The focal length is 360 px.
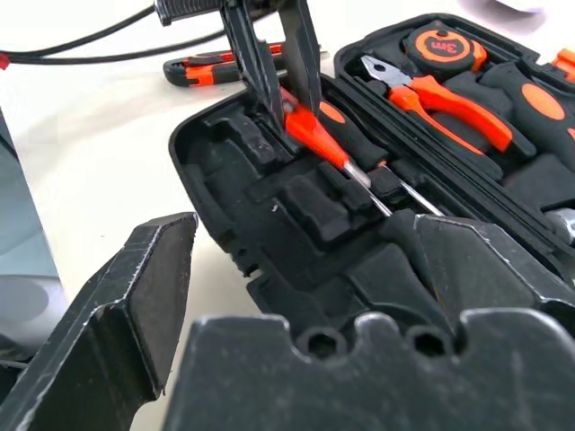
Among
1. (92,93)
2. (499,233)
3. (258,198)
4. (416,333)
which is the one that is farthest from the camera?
(92,93)

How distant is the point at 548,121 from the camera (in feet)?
0.764

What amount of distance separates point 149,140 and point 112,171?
0.038 metres

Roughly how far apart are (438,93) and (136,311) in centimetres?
26.2

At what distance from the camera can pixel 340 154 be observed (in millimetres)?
217

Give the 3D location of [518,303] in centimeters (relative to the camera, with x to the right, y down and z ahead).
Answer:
(4.1, 1.6, 6.2)

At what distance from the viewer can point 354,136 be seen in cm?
24.5

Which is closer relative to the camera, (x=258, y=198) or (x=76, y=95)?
(x=258, y=198)

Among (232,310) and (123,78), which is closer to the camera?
(232,310)

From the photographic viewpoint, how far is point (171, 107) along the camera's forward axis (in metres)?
0.306

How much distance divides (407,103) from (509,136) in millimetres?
70

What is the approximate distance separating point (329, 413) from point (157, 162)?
0.258m

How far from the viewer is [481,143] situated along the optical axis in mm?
242

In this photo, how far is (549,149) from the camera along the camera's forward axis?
22.6cm

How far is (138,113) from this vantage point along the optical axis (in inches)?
11.95

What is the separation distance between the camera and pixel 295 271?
207mm

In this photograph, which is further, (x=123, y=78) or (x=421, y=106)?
(x=123, y=78)

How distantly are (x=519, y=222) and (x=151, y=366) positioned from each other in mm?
206

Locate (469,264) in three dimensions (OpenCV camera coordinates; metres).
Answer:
(0.039, 0.011, 0.075)

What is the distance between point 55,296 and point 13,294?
0.034 metres

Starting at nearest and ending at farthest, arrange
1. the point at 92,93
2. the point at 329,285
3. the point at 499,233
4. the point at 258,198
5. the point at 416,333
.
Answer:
the point at 416,333 → the point at 499,233 → the point at 329,285 → the point at 258,198 → the point at 92,93

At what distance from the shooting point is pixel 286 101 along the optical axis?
216 mm

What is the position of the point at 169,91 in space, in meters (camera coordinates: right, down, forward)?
(-0.102, -0.111, 0.319)
